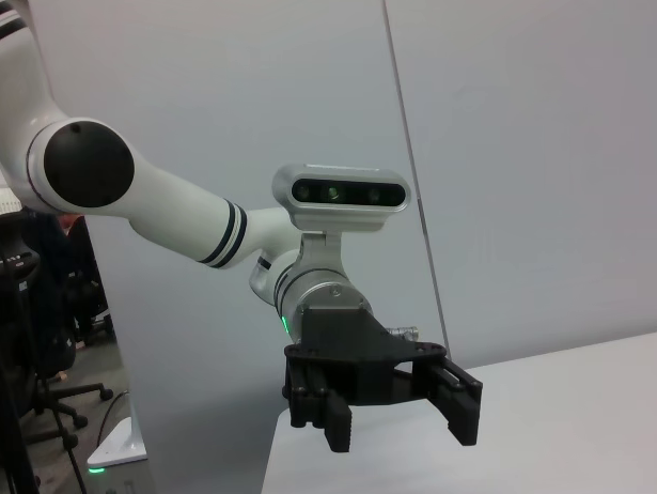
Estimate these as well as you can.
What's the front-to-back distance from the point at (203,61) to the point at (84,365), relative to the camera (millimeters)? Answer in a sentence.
The point at (84,365) is 2986 mm farther back.
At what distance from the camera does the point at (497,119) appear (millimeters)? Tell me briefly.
Approximately 779 mm.
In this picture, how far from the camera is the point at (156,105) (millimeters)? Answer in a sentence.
It's about 771 mm away.
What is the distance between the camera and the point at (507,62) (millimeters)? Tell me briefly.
Somewhere near 767 mm.
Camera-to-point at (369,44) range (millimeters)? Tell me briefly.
Close to 761 mm.
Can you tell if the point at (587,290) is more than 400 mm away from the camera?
yes
